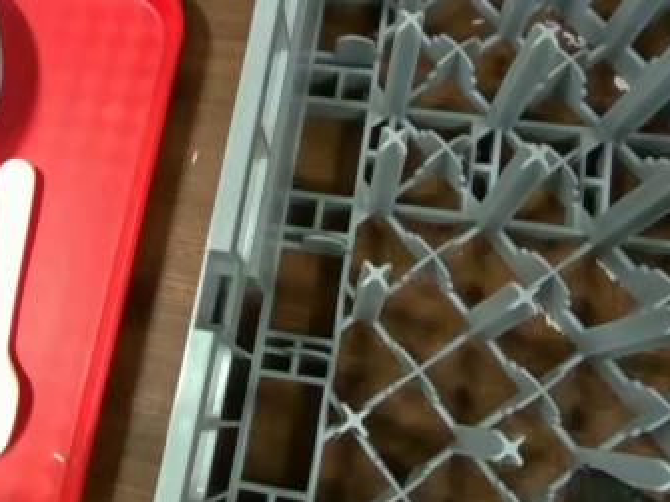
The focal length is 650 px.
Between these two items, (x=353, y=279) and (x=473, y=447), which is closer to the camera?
(x=473, y=447)

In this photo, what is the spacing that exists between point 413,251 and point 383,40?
11.2cm

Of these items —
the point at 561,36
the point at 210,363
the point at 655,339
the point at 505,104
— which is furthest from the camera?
the point at 561,36

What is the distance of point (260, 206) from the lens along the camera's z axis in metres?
0.276

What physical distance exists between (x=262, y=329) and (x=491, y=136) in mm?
150

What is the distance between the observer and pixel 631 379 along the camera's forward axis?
0.313m

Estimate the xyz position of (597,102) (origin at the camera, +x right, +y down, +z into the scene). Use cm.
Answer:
(13.2, -7.6, 35.0)

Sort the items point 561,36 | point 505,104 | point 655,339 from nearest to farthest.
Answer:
point 655,339
point 505,104
point 561,36

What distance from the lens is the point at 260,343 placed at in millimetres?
306

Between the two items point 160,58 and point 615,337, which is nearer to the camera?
point 615,337

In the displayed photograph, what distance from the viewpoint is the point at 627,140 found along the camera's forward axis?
333 millimetres

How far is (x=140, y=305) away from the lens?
32.5 centimetres

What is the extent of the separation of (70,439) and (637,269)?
11.13 inches

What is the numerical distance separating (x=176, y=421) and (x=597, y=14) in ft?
0.985

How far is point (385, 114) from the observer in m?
0.334

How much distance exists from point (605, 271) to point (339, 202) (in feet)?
0.433

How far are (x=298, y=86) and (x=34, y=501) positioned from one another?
0.790 ft

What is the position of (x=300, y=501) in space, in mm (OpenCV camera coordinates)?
(-16, 113, 290)

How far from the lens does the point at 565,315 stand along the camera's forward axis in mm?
312

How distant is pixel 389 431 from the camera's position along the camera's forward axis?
309 mm

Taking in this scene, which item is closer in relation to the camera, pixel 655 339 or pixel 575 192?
pixel 655 339

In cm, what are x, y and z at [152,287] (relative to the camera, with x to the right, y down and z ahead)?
(-9.5, 1.9, 32.8)

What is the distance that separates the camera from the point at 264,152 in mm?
271
